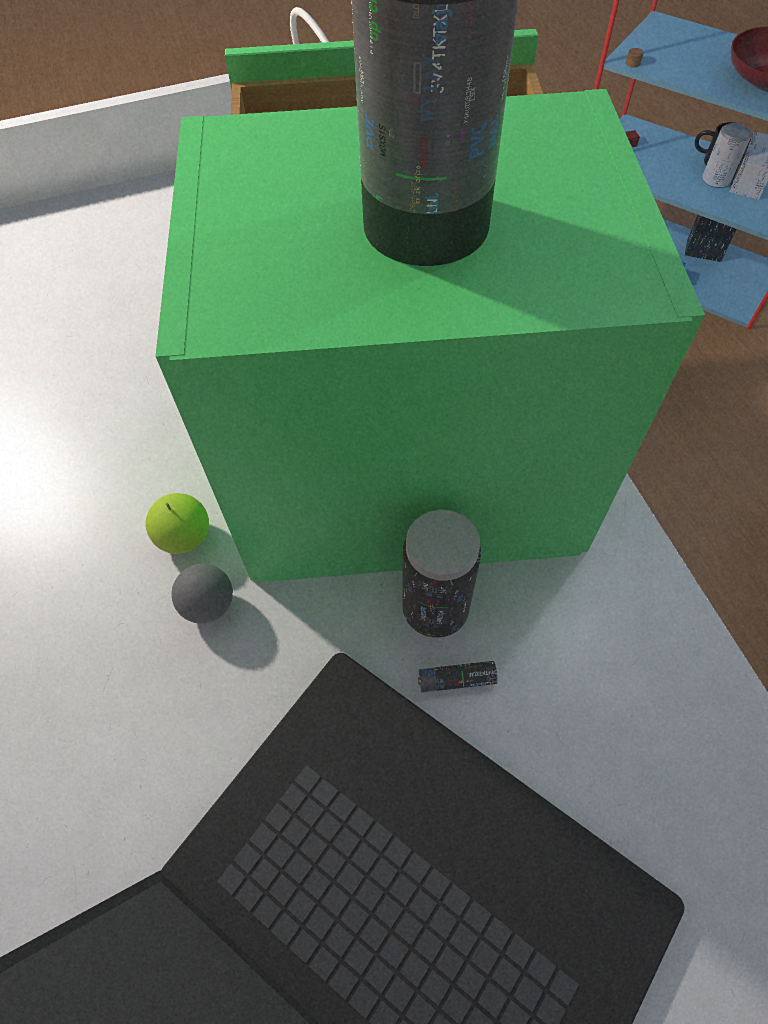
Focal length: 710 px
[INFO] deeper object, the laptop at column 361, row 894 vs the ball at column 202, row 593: The ball
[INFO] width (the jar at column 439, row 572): 6 cm
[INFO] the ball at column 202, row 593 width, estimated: 5 cm
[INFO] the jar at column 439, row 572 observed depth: 56 cm
